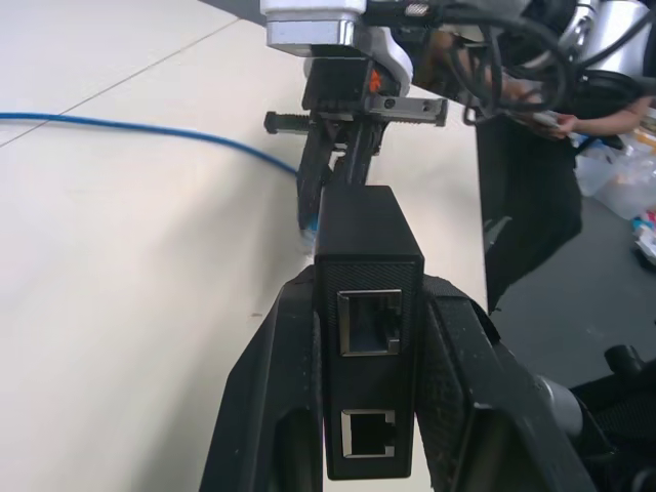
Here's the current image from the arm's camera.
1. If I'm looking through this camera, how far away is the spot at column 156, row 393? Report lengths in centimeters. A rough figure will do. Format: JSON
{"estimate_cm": 20}
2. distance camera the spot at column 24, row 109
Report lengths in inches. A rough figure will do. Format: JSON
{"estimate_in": 13}
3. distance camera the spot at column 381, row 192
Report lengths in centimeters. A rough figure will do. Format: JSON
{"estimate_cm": 11}
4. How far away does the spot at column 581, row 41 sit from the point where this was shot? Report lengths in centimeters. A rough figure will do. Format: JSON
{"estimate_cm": 26}
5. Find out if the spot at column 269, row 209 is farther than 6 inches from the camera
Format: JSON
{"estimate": true}
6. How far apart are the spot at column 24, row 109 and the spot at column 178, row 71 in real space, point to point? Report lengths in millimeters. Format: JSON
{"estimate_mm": 160}
